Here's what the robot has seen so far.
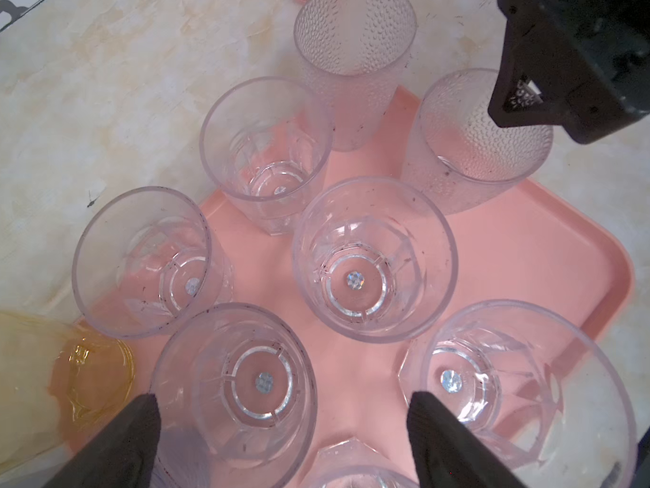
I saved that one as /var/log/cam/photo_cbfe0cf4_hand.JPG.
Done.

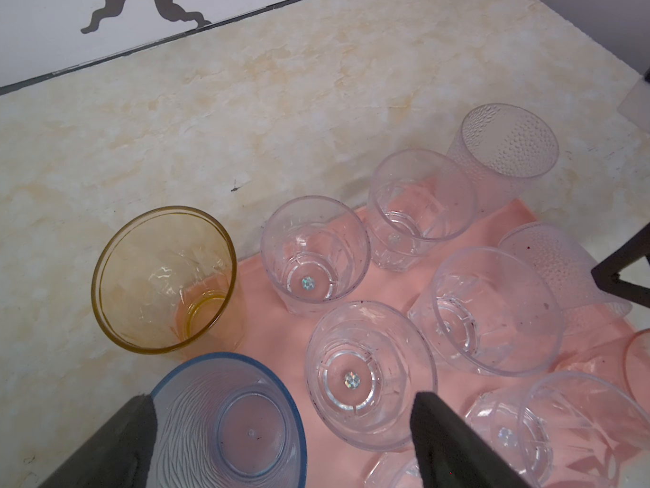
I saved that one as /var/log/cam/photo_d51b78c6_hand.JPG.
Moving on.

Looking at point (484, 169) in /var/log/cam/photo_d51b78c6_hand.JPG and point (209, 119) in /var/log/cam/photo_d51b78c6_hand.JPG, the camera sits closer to point (484, 169) in /var/log/cam/photo_d51b78c6_hand.JPG.
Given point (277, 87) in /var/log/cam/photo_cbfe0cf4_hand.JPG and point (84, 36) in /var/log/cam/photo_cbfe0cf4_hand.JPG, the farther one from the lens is point (84, 36) in /var/log/cam/photo_cbfe0cf4_hand.JPG.
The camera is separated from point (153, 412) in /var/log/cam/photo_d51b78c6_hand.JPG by 92 millimeters.
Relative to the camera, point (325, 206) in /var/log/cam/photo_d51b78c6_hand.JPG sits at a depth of 267 millimeters.
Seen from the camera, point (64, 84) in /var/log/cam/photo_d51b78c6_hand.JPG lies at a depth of 408 millimeters.
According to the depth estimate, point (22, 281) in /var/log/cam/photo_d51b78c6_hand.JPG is 295 millimeters from the camera.
